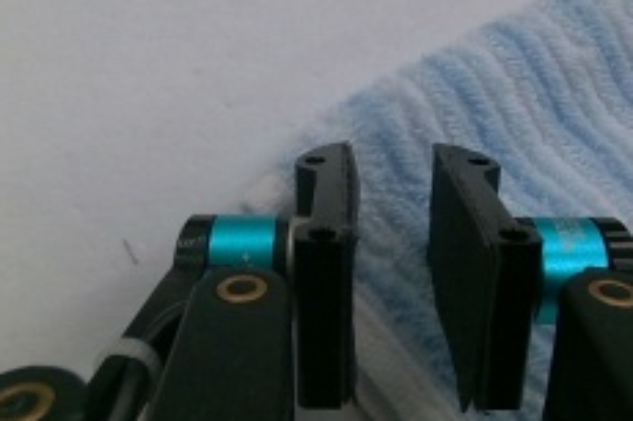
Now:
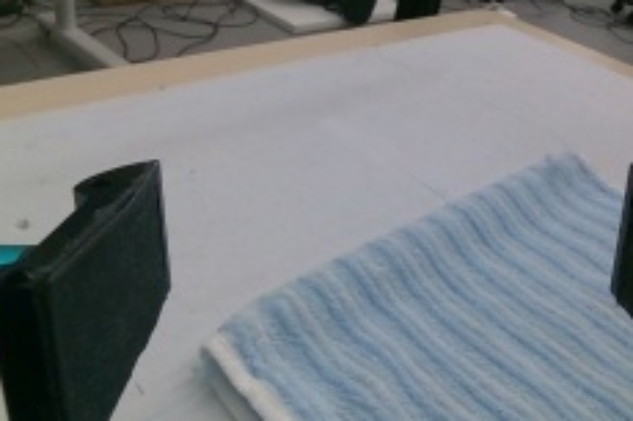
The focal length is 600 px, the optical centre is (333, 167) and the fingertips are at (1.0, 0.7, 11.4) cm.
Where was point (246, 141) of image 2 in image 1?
out of view
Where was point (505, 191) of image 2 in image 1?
out of view
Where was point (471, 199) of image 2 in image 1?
out of view
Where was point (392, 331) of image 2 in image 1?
[596, 174]
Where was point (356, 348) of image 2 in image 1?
[532, 206]
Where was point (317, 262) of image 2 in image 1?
[462, 28]
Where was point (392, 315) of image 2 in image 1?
[595, 142]
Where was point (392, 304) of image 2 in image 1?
[594, 120]
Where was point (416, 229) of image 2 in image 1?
out of view
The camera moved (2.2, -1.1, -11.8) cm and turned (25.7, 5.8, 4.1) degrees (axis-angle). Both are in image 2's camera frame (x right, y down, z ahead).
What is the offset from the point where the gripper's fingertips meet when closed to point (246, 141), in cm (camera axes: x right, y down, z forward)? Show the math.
In image 1: out of view, so can't triangulate
Estimated depth ≈ 34.5 cm
Right of the camera = (x − centre x) × depth ÷ focal length = (246 − 333) × 34.5 ÷ 600 = -5.0 cm
Down from the camera = (y − centre y) × depth ÷ focal length = (141 − 167) × 34.5 ÷ 600 = -1.5 cm
Offset = (right, down, depth) − fingertips = (-5.0, -1.5, 34.5) − (1.0, 0.7, 11.4) = (-6.0, -2.2, 23.1) cm
Would the fingertips close on that exact spot? no
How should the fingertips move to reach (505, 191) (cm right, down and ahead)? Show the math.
In image 1: out of view, so can't triangulate
Estimated depth ≈ 32.6 cm
Right of the camera = (x − centre x) × depth ÷ focal length = (505 − 333) × 32.6 ÷ 600 = 9.3 cm
Down from the camera = (y − centre y) × depth ÷ focal length = (191 − 167) × 32.6 ÷ 600 = 1.3 cm
Offset = (right, down, depth) − fingertips = (9.3, 1.3, 32.6) − (1.0, 0.7, 11.4) = (8.3, 0.6, 21.2) cm
Would the fingertips close on that exact spot? no
